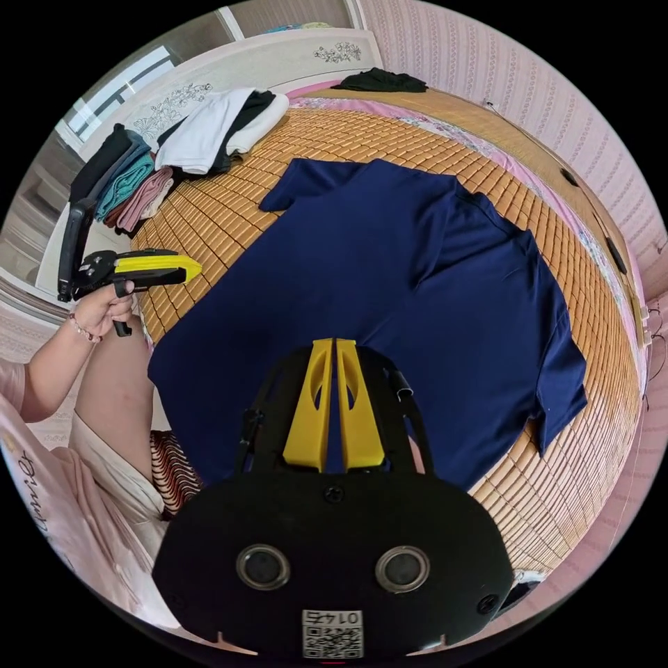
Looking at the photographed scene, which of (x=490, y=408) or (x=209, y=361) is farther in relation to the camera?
(x=209, y=361)

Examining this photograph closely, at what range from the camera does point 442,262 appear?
0.667 feet

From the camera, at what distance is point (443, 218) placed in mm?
208

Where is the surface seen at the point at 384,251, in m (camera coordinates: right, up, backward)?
(0.059, 0.106, -0.213)

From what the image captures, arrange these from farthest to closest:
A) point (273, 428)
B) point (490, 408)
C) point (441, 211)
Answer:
point (441, 211)
point (490, 408)
point (273, 428)

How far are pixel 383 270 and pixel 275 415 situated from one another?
0.192 metres

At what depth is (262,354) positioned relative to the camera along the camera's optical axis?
207mm

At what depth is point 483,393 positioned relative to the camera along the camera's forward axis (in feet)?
0.547

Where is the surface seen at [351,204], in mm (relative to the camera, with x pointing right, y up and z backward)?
(24, 190, -233)

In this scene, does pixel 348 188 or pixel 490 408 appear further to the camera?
pixel 348 188

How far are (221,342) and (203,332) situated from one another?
0.037m

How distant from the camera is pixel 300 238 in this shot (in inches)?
9.12

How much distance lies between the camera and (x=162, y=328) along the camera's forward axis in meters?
0.242

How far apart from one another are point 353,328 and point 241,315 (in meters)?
0.136

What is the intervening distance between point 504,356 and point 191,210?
593 millimetres

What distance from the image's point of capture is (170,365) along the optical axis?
8.87 inches

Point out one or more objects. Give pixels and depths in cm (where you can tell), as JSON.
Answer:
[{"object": "shirt", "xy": [390, 279], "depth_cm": 20.6}, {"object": "headboard", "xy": [229, 69]}]

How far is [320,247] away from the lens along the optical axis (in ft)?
0.737
